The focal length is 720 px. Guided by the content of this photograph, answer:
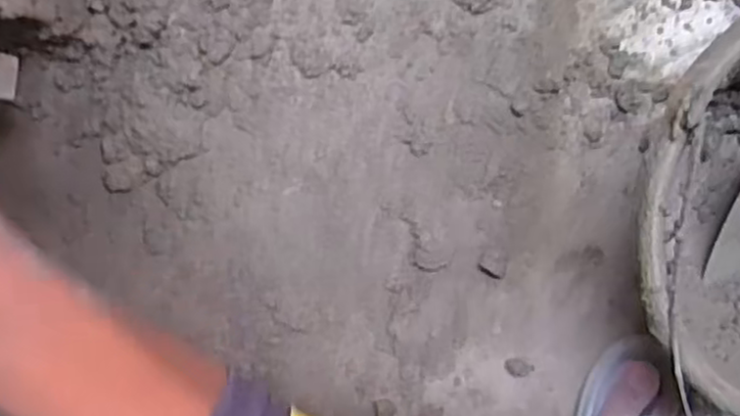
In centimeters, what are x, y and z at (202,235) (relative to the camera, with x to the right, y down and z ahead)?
(-12.4, 2.2, 55.8)

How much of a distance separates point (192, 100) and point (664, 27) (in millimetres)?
340

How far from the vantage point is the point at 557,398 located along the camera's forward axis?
529 millimetres

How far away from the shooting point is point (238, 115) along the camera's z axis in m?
0.548

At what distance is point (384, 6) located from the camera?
52.9 centimetres

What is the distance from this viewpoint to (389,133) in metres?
0.536

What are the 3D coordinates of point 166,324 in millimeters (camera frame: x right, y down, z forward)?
(-153, 90, 566)

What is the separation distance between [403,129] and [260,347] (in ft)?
0.653

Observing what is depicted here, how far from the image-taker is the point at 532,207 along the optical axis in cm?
52.3

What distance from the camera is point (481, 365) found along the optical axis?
0.537 m

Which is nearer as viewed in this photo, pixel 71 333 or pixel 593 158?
pixel 71 333

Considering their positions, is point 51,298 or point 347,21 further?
point 347,21

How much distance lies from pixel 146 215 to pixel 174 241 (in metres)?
0.027

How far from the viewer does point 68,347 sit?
23.7cm

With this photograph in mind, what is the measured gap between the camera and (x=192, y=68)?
1.780 feet

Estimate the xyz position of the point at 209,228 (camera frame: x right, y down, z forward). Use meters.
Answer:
(-0.118, 0.017, 0.557)

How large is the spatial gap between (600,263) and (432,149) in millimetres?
150

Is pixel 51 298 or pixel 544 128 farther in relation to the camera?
pixel 544 128

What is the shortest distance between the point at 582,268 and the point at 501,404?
0.122 metres

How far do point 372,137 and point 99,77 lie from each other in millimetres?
200

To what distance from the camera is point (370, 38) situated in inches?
20.99

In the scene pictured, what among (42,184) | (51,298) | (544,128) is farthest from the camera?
(42,184)

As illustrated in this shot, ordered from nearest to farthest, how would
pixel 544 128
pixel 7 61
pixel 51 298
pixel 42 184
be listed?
pixel 51 298
pixel 7 61
pixel 544 128
pixel 42 184
